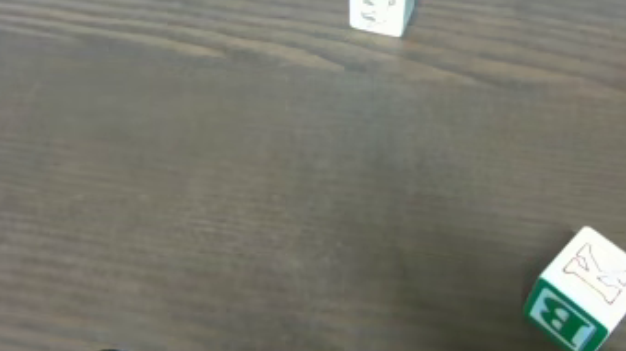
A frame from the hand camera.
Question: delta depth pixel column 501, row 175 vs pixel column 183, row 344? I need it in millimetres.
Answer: 40 millimeters

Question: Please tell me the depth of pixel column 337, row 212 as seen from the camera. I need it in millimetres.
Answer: 253 millimeters

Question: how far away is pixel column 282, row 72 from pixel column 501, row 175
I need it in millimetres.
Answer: 122 millimeters

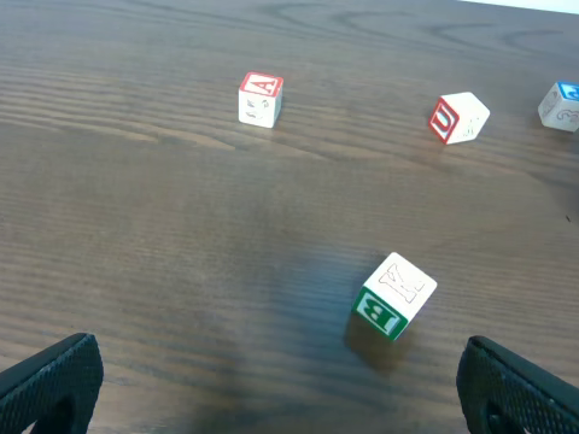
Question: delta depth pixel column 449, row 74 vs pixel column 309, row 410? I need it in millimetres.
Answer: 218 millimeters

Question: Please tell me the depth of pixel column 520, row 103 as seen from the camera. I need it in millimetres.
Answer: 391 millimeters

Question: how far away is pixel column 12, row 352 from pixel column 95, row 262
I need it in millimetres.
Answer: 62 millimeters

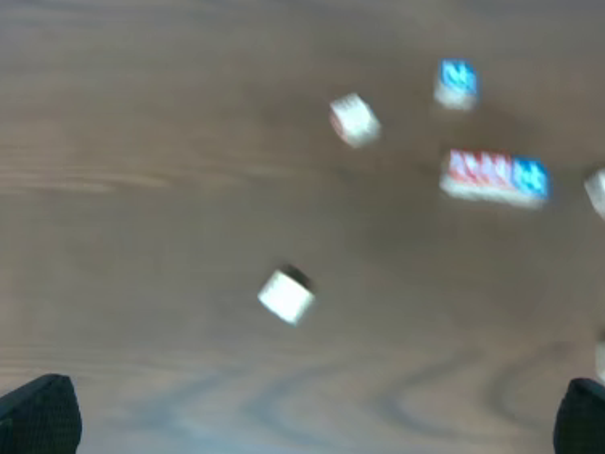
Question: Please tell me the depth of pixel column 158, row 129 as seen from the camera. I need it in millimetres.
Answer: 546 millimeters

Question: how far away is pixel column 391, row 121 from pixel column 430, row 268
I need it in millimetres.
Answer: 160 millimeters

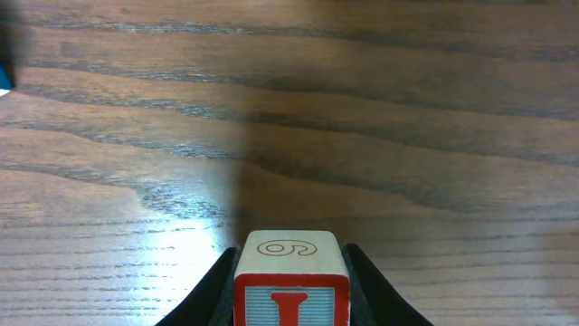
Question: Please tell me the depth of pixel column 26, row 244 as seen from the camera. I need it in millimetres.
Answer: 104 millimeters

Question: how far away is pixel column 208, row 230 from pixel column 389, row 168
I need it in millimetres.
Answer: 66 millimeters

